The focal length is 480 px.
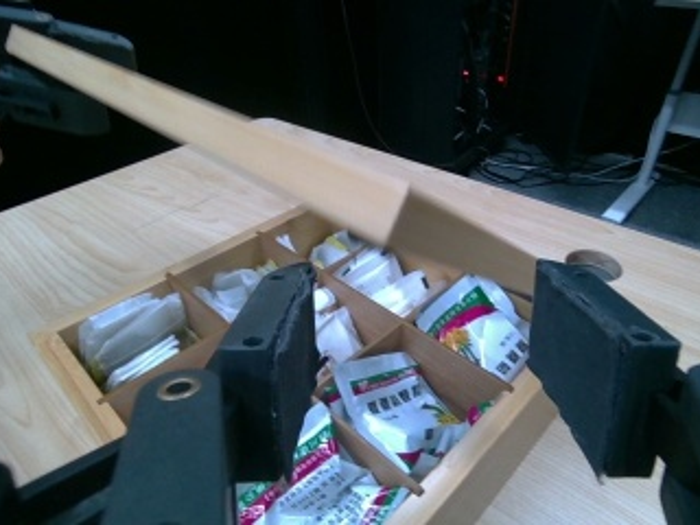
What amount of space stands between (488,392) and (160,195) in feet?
1.505

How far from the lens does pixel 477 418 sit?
216 mm

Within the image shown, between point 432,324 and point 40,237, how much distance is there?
433 millimetres

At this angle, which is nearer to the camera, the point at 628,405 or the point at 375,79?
the point at 628,405

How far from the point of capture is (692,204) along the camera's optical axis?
173.0 cm

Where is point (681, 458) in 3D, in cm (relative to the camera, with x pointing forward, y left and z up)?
(6.0, -4.4, -2.6)

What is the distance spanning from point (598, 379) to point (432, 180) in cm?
51.7

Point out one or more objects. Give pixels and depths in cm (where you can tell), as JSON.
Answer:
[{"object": "lid", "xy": [250, 141]}, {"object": "box", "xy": [480, 460], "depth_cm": 20.0}]

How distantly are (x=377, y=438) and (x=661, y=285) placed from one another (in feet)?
1.042

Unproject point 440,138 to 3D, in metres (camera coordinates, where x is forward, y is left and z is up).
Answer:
(1.747, -0.340, 0.460)

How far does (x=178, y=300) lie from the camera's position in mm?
301

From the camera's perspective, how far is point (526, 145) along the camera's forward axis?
2.172 metres

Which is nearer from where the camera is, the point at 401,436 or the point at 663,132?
the point at 401,436

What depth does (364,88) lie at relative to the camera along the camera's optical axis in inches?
65.37

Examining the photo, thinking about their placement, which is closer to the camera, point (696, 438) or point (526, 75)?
point (696, 438)

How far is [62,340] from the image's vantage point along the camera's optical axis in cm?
27.2

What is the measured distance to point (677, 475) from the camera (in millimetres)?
61

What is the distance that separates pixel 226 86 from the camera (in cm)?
140.9
